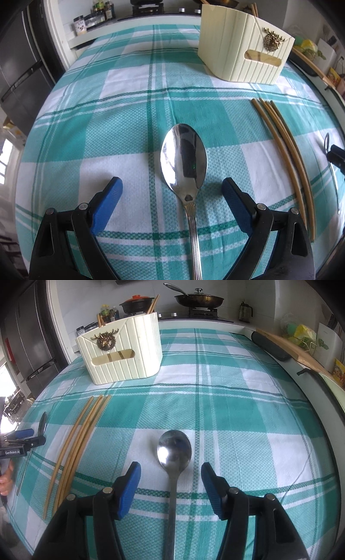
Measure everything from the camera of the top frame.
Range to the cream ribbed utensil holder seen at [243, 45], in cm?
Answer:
Around 13.0 centimeters.
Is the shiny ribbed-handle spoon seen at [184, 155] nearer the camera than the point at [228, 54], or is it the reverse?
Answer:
The shiny ribbed-handle spoon seen at [184, 155].
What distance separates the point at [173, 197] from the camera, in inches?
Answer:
Around 4.3 inches.
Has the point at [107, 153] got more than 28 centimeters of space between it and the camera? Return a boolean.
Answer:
False
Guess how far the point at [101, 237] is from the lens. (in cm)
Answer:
Around 8.6 centimeters.
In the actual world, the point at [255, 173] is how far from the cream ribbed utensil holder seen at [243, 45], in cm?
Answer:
Around 17.2 centimeters.
